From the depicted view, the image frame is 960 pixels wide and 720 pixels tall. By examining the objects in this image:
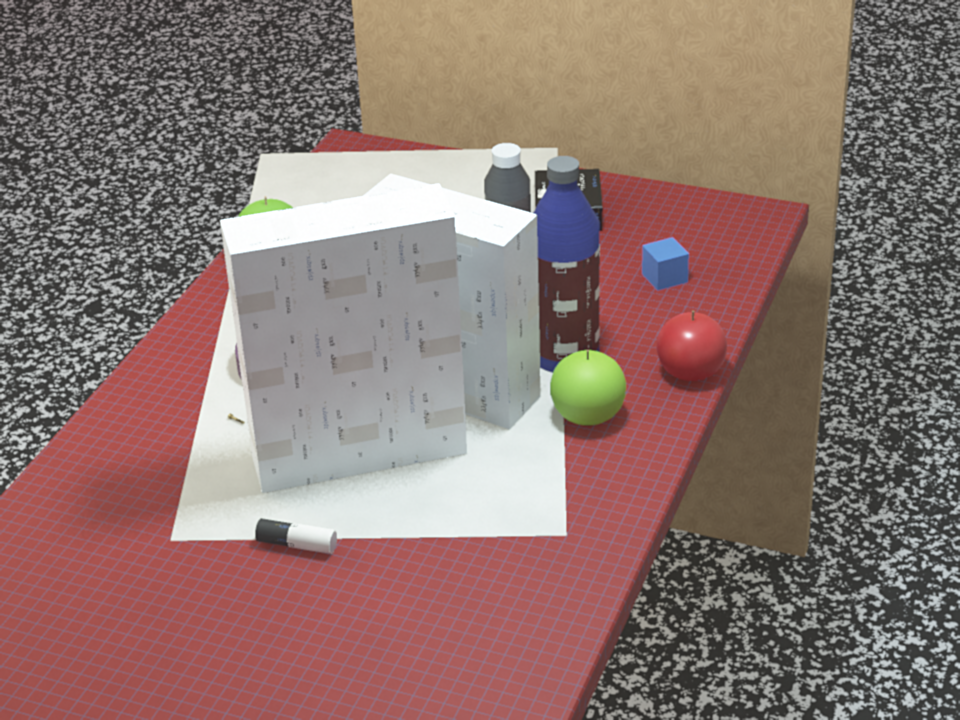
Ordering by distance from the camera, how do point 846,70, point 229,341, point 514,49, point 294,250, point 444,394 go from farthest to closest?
point 514,49 > point 846,70 > point 229,341 > point 444,394 > point 294,250

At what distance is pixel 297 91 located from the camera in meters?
3.697

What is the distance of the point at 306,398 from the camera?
1.687 metres

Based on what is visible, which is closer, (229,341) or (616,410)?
(616,410)

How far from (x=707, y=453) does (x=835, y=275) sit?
2.321 feet

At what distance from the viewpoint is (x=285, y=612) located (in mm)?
1605

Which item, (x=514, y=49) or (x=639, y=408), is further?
(x=514, y=49)

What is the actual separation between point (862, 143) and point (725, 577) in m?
1.213

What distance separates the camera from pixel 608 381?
1.763 m

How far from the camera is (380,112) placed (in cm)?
238.9

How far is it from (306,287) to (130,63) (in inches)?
91.84

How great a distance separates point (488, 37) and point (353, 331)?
719 millimetres

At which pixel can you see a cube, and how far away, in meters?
(665, 263), 1.967 meters

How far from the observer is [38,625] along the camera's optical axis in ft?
5.260

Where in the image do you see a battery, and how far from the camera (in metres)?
(296, 535), 1.658 metres

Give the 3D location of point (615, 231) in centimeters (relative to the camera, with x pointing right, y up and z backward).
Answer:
(14.9, 14.1, -208.1)

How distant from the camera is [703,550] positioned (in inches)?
101.00

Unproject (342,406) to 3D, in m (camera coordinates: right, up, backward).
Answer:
(-0.124, -0.042, -1.702)

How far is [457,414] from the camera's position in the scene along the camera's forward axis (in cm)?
174.2
